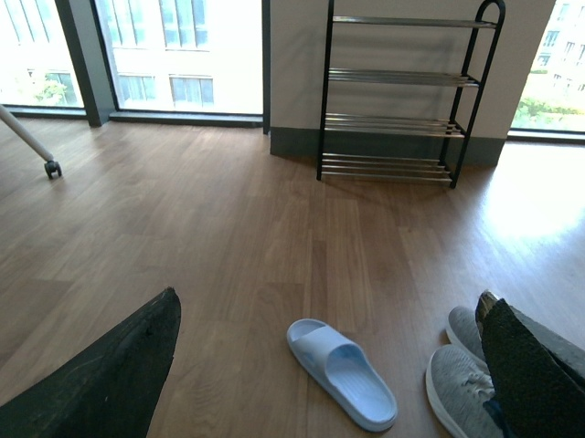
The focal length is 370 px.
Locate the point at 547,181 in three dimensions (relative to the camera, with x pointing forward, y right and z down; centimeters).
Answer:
(129.0, 91.2, -15.3)

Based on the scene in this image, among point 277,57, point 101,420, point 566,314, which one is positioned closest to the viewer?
point 101,420

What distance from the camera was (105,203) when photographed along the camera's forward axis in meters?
1.123

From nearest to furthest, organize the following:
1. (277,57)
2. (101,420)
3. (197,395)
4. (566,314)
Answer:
(101,420) < (197,395) < (566,314) < (277,57)

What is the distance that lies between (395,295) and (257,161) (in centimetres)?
82.4

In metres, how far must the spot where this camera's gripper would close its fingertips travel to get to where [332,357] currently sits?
0.558

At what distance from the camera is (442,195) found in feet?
3.896

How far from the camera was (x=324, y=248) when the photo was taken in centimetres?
93.4

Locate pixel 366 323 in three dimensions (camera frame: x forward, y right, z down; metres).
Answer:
(0.730, 0.149, 0.200)

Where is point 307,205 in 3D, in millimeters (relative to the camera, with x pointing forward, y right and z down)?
(1125, 49, -56)

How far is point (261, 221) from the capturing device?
1.043m

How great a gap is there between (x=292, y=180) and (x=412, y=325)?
0.699 m

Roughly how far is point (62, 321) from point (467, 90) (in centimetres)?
138.3

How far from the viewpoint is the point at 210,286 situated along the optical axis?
80.9cm

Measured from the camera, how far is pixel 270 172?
1.337 meters

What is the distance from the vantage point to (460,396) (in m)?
0.558

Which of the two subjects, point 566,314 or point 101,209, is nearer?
point 566,314

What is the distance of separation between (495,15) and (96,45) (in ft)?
5.531

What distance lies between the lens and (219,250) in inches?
36.23

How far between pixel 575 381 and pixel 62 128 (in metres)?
2.111

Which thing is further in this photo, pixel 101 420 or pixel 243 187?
pixel 243 187

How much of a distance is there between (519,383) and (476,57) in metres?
1.393

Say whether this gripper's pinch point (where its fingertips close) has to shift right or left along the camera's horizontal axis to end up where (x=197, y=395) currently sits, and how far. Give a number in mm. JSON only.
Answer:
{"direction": "left", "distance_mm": 163}

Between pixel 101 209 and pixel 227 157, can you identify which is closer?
pixel 101 209

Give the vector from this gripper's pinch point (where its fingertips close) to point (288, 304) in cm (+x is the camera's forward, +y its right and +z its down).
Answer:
(66.6, -1.6, 14.8)

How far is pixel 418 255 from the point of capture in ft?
2.995

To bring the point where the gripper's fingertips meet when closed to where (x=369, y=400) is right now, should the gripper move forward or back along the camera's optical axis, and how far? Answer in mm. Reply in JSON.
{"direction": "forward", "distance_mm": 462}
